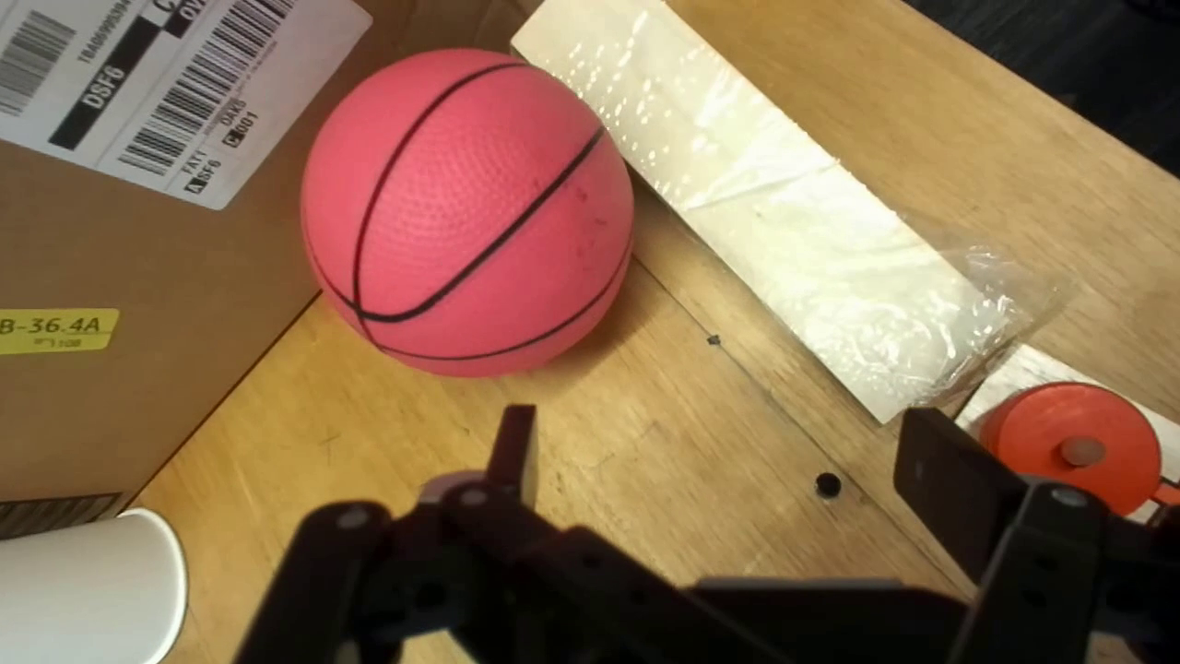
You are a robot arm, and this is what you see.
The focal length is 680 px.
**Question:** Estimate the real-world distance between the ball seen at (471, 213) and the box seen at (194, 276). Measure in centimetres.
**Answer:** 17.8 centimetres

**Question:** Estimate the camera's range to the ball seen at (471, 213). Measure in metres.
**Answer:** 0.192 metres

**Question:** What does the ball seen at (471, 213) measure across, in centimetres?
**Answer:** 10.6 centimetres

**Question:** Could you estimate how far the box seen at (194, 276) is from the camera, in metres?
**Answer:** 0.299 metres

